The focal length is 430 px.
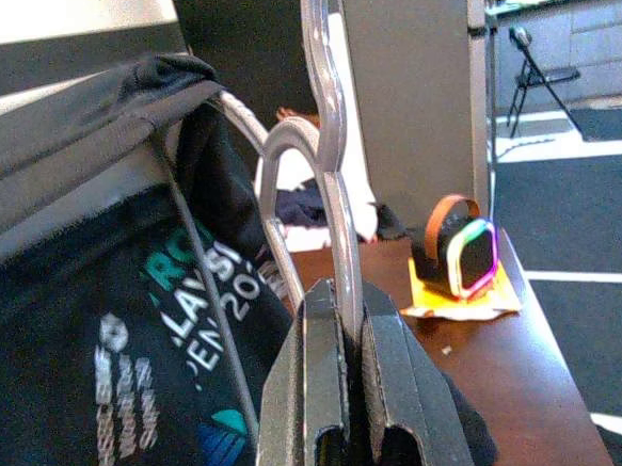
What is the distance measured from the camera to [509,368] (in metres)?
0.43

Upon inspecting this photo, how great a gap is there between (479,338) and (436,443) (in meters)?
0.45

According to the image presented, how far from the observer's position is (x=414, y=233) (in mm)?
533

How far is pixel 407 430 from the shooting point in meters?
0.06

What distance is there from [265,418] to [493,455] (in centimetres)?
35.4

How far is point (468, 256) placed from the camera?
508 mm

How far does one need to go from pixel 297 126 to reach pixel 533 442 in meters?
0.38

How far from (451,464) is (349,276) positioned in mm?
37

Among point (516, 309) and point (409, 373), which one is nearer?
point (409, 373)

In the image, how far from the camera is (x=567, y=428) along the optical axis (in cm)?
36.3

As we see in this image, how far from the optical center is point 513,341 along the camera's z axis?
0.46 m

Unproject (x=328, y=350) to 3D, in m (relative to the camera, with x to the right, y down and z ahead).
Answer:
(0.003, 0.021, 0.077)

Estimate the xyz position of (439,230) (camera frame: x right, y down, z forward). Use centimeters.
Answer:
(14.8, -0.2, 49.8)

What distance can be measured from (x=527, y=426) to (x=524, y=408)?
0.057 ft

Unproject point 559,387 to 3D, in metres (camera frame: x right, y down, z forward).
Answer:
(0.231, 0.144, 0.399)

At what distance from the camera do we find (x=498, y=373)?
42.5 centimetres

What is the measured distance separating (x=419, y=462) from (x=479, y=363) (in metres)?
0.42

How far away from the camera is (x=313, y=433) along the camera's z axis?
0.209 feet

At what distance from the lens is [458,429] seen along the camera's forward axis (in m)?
0.07
